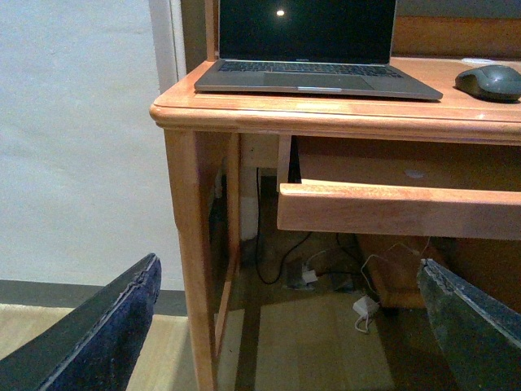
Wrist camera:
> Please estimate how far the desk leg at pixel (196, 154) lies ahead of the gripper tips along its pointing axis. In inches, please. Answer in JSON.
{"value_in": 11.1}
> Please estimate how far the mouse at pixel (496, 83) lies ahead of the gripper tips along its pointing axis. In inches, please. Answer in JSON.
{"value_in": 12.9}
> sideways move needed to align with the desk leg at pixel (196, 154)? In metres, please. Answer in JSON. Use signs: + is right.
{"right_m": -0.083}
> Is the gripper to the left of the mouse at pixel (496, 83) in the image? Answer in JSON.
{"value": true}
